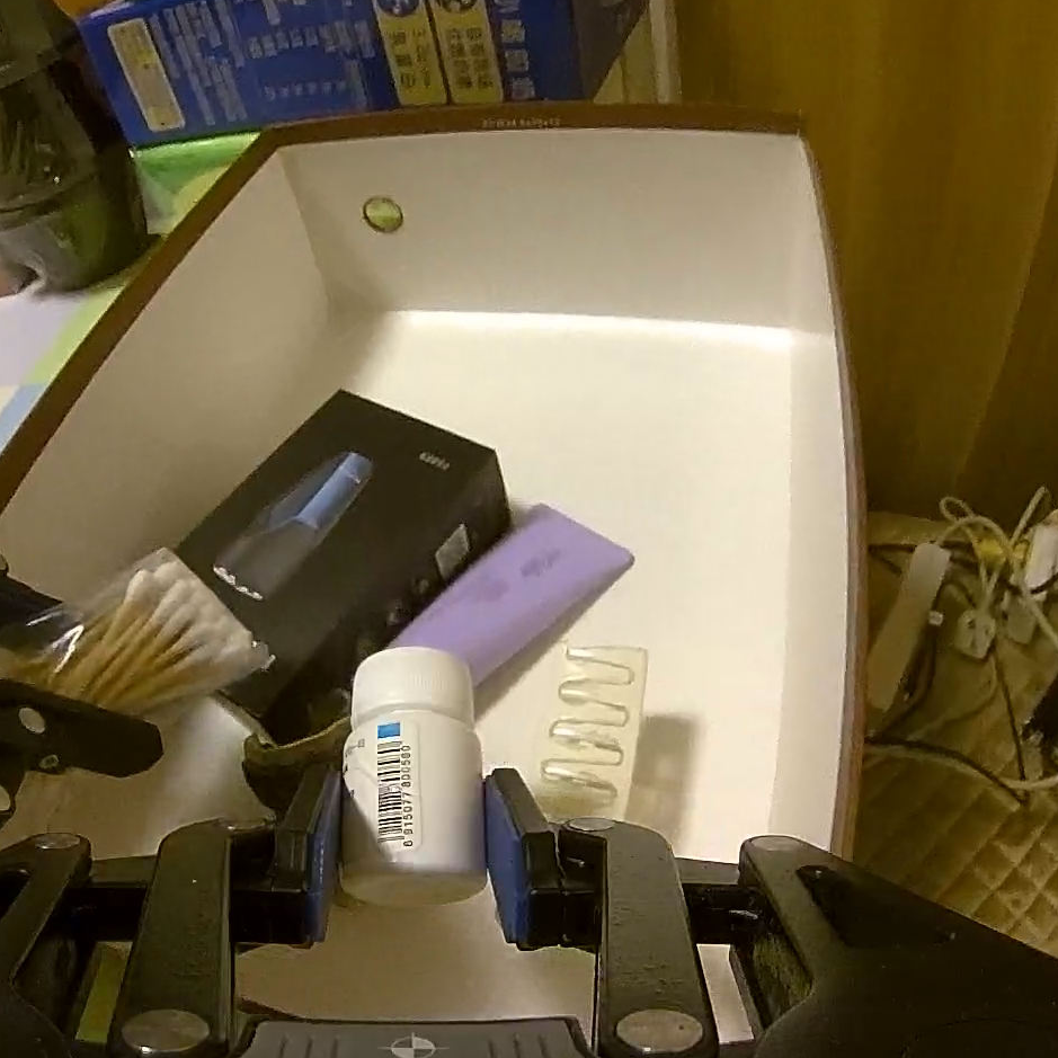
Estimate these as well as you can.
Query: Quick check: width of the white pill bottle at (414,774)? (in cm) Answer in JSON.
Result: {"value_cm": 2.3}
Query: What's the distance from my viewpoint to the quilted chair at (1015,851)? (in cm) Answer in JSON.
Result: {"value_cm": 47.6}
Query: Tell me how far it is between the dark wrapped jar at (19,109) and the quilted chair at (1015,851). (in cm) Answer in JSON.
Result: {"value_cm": 84.2}
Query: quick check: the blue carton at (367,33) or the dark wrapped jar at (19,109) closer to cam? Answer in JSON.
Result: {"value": "blue carton"}
